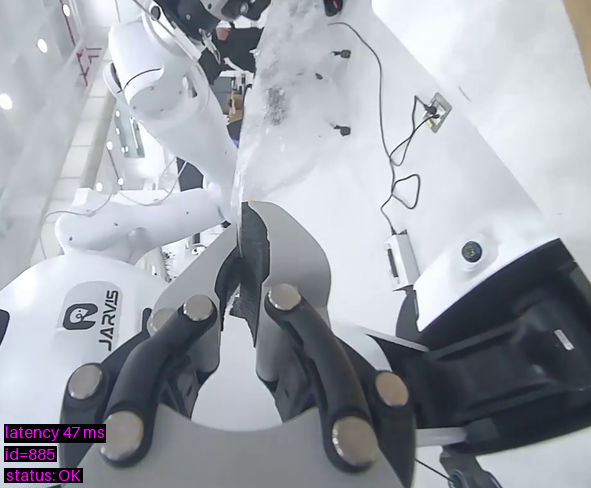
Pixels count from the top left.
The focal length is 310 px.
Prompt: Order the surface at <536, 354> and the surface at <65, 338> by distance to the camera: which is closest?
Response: the surface at <65, 338>

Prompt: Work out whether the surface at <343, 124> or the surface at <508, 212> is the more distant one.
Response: the surface at <343, 124>

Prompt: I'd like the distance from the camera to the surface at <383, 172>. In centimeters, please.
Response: 166.1 cm

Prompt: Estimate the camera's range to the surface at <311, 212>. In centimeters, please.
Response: 253.1 cm

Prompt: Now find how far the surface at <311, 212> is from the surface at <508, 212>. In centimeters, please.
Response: 185.5 cm

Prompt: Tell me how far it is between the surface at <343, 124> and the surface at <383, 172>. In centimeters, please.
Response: 54.7 cm

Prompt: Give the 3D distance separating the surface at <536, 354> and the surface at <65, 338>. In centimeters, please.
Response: 88.2 cm

